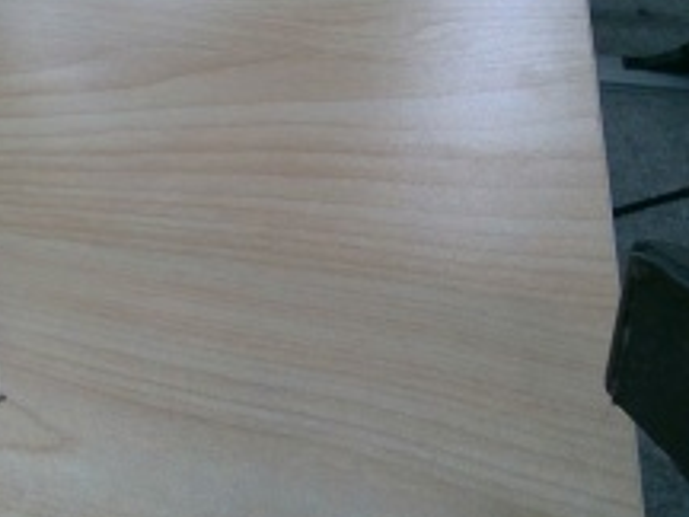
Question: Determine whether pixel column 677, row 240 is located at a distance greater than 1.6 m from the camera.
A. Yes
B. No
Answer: B. No

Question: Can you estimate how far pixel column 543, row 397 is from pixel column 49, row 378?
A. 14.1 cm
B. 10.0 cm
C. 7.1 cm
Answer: B. 10.0 cm

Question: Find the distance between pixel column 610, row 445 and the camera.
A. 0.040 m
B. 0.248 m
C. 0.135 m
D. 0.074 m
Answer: C. 0.135 m

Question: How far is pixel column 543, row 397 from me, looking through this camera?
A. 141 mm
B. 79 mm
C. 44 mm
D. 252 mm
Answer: A. 141 mm

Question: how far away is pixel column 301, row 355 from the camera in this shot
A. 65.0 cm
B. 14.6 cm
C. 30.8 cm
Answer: B. 14.6 cm

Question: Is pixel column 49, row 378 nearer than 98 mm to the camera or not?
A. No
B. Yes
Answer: A. No

